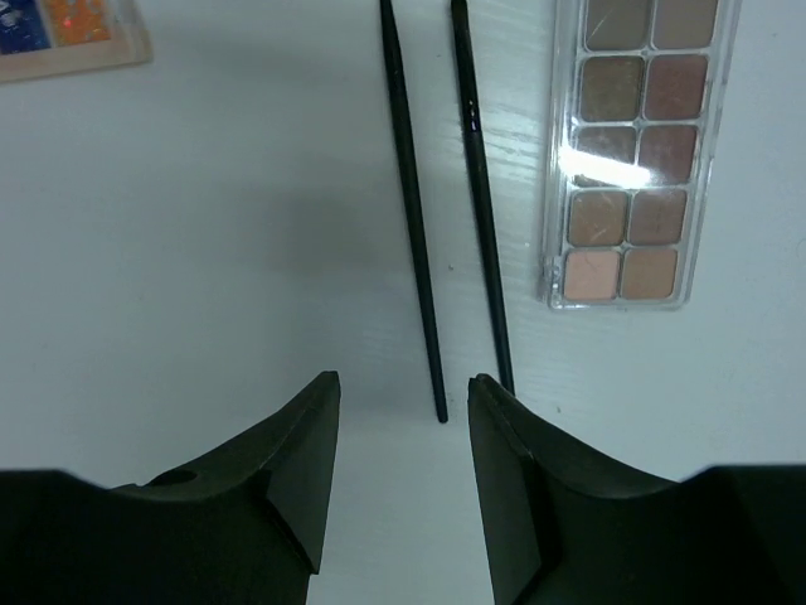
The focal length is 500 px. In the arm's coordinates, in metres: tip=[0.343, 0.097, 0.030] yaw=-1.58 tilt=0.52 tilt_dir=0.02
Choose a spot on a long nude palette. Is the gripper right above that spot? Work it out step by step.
Long nude palette: at (642, 63)
Where the gripper would land: (405, 325)
Error right in the image ≈ 0.076 m
Error up in the image ≈ 0.091 m
Image right, in the arm's axes = (cos(yaw), sin(yaw)) = (cos(-1.58), sin(-1.58)) = (-0.009, -1.000)
Image up, in the arm's axes = (-sin(yaw), cos(yaw)) = (1.000, -0.009)
Move = error right × image right + error up × image up = 0.076 × (-0.009, -1.000) + 0.091 × (1.000, -0.009) = (0.090, -0.077) m
New position = tip + move = (0.343, 0.097) + (0.090, -0.077) = (0.433, 0.020) m
Distance to move = √(0.090² + (-0.077)²) = 0.118 m
Lined up (within 0.02 m)? 0.118 ≥ 0.02, so no
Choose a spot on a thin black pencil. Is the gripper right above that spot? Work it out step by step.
Thin black pencil: at (393, 57)
Where the gripper would land: (405, 325)
Error right in the image ≈ -0.003 m
Error up in the image ≈ 0.093 m
Image right, in the arm's axes = (cos(yaw), sin(yaw)) = (cos(-1.58), sin(-1.58)) = (-0.009, -1.000)
Image up, in the arm's axes = (-sin(yaw), cos(yaw)) = (1.000, -0.009)
Move = error right × image right + error up × image up = -0.003 × (-0.009, -1.000) + 0.093 × (1.000, -0.009) = (0.093, 0.002) m
New position = tip + move = (0.343, 0.097) + (0.093, 0.002) = (0.436, 0.099) m
Distance to move = √(0.093² + 0.002²) = 0.093 m
Lined up (within 0.02 m)? 0.093 ≥ 0.02, so no
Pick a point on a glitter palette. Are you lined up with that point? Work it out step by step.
Glitter palette: at (48, 37)
Where the gripper would land: (405, 325)
Error right in the image ≈ -0.112 m
Error up in the image ≈ 0.099 m
Image right, in the arm's axes = (cos(yaw), sin(yaw)) = (cos(-1.58), sin(-1.58)) = (-0.009, -1.000)
Image up, in the arm's axes = (-sin(yaw), cos(yaw)) = (1.000, -0.009)
Move = error right × image right + error up × image up = -0.112 × (-0.009, -1.000) + 0.099 × (1.000, -0.009) = (0.100, 0.111) m
New position = tip + move = (0.343, 0.097) + (0.100, 0.111) = (0.443, 0.208) m
Distance to move = √(0.100² + 0.111²) = 0.149 m
Lined up (within 0.02 m)? 0.149 ≥ 0.02, so no
